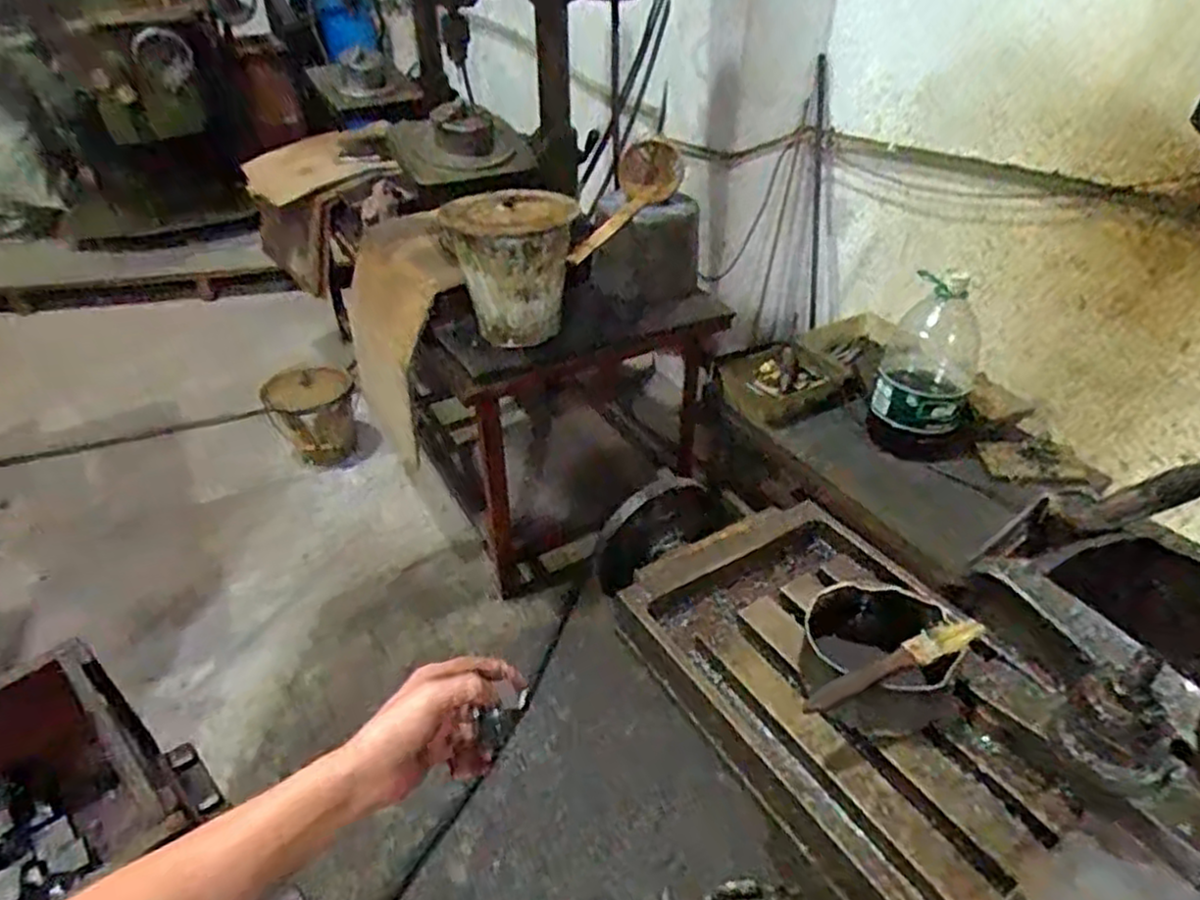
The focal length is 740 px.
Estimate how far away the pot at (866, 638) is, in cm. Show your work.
Edges: (800, 651), (968, 651)
Physical span across the line of sight ≈ 13.0 cm
Span in the image = 968 − 800 = 168 px
Distance from the camera = focal length × physical span ÷ span in the image = 740 × 13.0 ÷ 168 = 57.3 cm
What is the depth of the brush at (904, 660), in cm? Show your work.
Edges: (803, 703), (982, 624)
Physical span across the line of sight ≈ 13.5 cm
Span in the image = √((982 − 803)² + (703 − 624)²) = 196 px
Distance from the camera = focal length × physical span ÷ span in the image = 740 × 13.5 ÷ 196 = 51.0 cm
